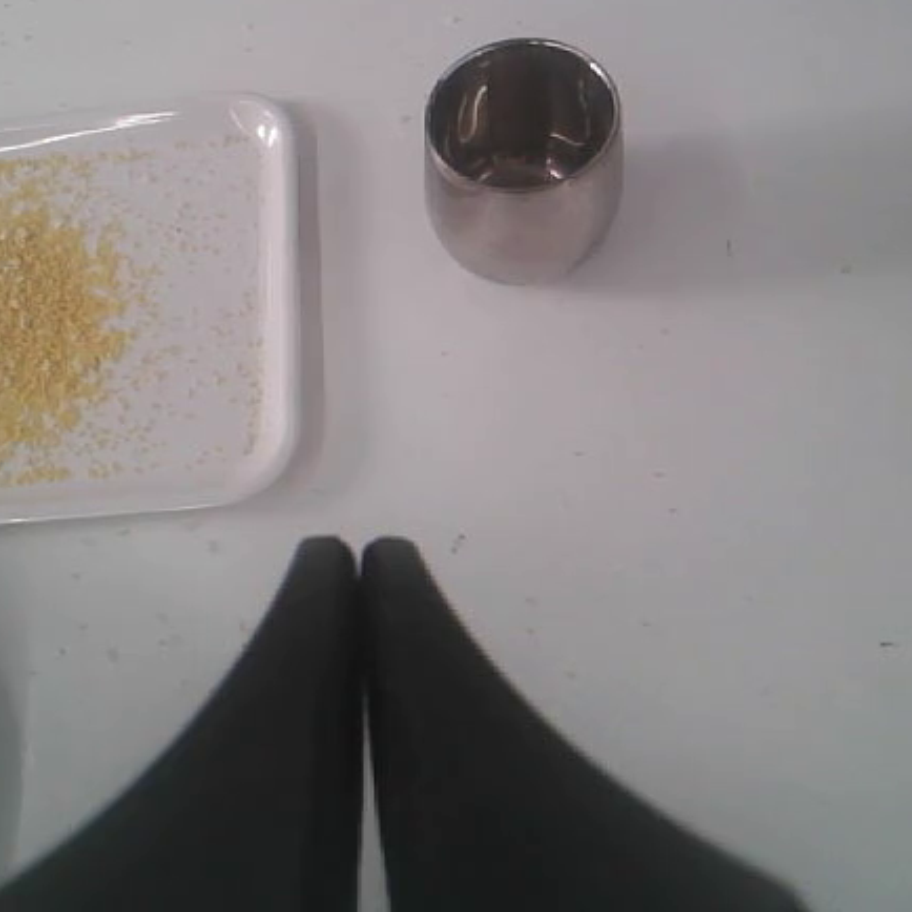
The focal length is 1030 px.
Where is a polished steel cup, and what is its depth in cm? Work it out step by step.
Position in the image: (524, 112)
Edges: (523, 38), (523, 282)
Size in the image = 282 − 38 = 244 px
Real size ≈ 9.2 cm
Distance = focal length × real size ÷ size in the image = 1030 × 9.2 ÷ 244 = 38.8 cm
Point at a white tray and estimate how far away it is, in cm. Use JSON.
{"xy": [198, 417], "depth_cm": 42.5}
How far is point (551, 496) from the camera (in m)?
0.388
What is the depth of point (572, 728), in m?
0.352
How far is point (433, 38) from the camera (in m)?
0.496
